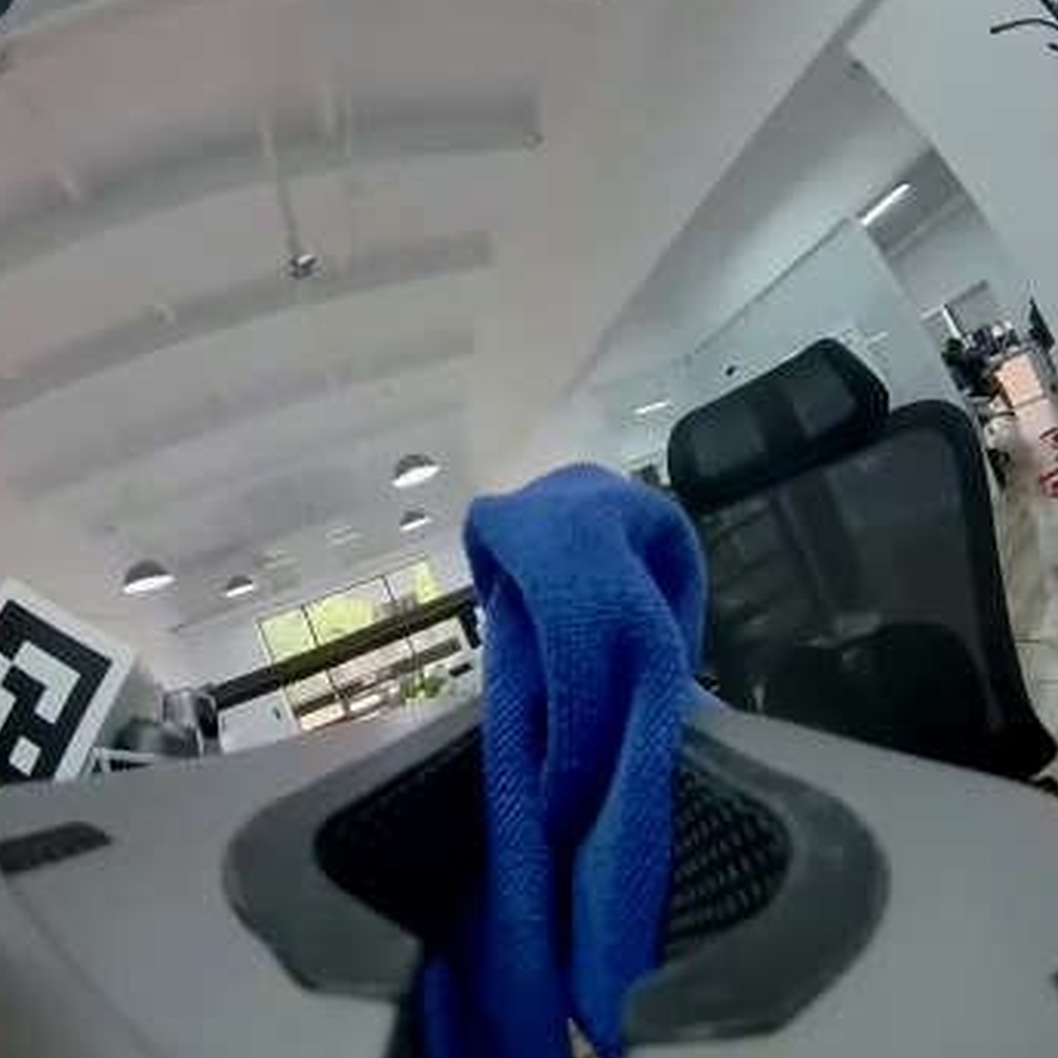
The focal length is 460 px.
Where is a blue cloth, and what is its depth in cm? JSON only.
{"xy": [585, 561], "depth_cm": 7.9}
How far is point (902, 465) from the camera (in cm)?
57.6
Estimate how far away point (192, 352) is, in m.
3.28
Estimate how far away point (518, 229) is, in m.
3.55
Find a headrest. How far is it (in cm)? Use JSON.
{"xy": [816, 407], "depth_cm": 64.3}
